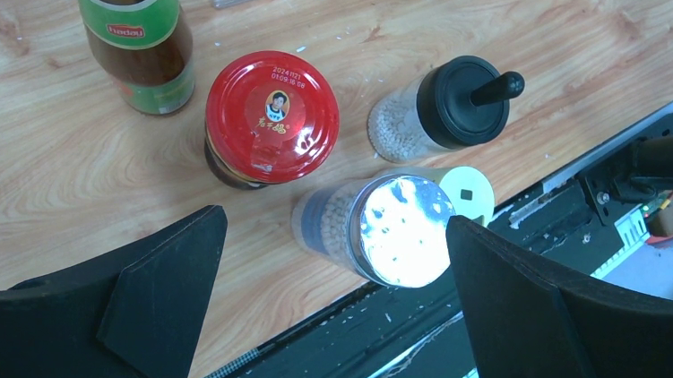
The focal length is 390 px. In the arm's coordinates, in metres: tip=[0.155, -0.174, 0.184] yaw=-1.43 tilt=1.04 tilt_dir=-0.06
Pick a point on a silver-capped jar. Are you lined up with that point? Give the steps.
Silver-capped jar: pixel (369, 223)
Spot straight below the gripper: (265, 219)
Offset right in the picture ≈ 0.028 m
Offset up in the picture ≈ -0.001 m
Picture right, in the arm's axes = (cos(yaw), sin(yaw)) = (cos(-1.43), sin(-1.43)) = (0.140, -0.990)
Picture up, in the arm's axes = (-sin(yaw), cos(yaw)) = (0.990, 0.140)
Move = offset right * picture right + offset up * picture up = 0.028 * (0.140, -0.990) + (-0.001) * (0.990, 0.140) = (0.003, -0.028) m
Target = tip + move = (0.155, -0.174) + (0.003, -0.028) = (0.158, -0.202) m
Length of the move = sqrt(0.003^2 + (-0.028)^2) = 0.028 m
Lined up (within 0.02 m)? 0.028 >= 0.02, so no
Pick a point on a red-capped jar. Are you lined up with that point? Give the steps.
Red-capped jar: pixel (271, 113)
Spot straight below the gripper: (265, 219)
Offset right in the picture ≈ -0.019 m
Offset up in the picture ≈ 0.050 m
Picture right, in the arm's axes = (cos(yaw), sin(yaw)) = (cos(-1.43), sin(-1.43)) = (0.140, -0.990)
Picture up, in the arm's axes = (-sin(yaw), cos(yaw)) = (0.990, 0.140)
Move = offset right * picture right + offset up * picture up = -0.019 * (0.140, -0.990) + 0.050 * (0.990, 0.140) = (0.047, 0.026) m
Target = tip + move = (0.155, -0.174) + (0.047, 0.026) = (0.202, -0.148) m
Length of the move = sqrt(0.047^2 + 0.026^2) = 0.054 m
Lined up (within 0.02 m)? 0.054 >= 0.02, so no
